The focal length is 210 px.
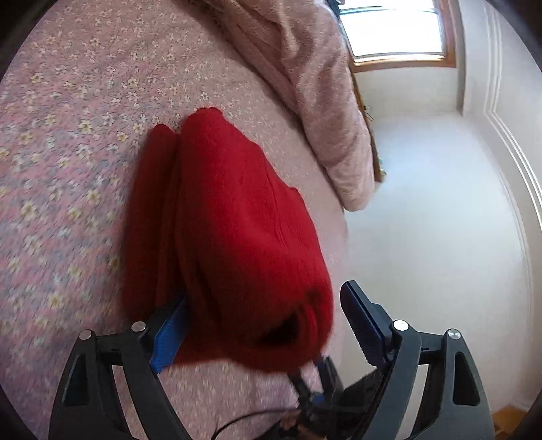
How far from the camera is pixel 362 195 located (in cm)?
89.0

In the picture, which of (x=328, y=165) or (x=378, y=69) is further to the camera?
(x=378, y=69)

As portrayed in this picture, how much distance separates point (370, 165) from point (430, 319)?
1522 mm

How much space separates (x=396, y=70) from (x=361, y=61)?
468 millimetres

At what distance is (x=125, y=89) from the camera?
0.369ft

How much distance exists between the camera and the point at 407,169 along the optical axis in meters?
1.939

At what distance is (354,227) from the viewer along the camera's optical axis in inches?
79.09

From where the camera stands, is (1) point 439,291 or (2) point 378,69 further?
(2) point 378,69

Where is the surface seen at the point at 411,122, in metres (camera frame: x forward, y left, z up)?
(2.124, -1.933, 1.456)

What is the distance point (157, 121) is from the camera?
0.148 metres

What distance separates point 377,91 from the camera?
205.2cm

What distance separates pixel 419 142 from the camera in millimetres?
1971

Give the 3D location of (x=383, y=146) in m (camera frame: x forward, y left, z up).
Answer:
(2.185, -1.400, 1.005)

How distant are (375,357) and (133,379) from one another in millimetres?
90

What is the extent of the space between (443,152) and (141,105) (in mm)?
2881

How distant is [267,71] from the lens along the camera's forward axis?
0.307 meters

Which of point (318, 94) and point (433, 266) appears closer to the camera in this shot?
point (318, 94)

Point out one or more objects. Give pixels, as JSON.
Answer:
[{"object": "red knit", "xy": [236, 237]}]
